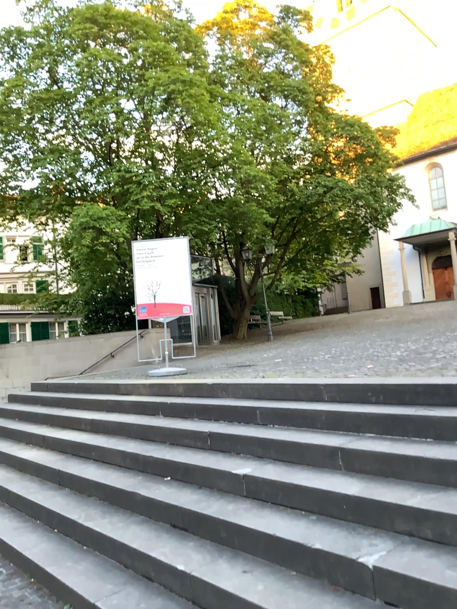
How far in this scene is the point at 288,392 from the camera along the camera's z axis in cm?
412

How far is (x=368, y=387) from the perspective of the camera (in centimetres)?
359

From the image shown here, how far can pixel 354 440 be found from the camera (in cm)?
315

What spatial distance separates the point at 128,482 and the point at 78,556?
685 mm

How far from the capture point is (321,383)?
3889 millimetres

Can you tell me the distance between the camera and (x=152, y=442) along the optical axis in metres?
4.38

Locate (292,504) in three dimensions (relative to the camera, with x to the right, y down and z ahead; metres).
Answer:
(0.37, 1.18, 2.88)

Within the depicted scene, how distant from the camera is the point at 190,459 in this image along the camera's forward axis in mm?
3754

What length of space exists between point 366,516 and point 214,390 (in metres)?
2.36

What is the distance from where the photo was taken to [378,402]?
3459mm

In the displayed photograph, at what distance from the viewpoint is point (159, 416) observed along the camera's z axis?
15.8 feet

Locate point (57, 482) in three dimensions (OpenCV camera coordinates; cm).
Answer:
(-148, 161, 440)

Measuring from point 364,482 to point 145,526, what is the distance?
1489mm

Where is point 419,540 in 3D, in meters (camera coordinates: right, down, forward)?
(0.87, 1.10, 2.29)

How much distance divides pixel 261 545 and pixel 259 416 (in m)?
1.44

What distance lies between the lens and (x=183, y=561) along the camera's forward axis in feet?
8.82
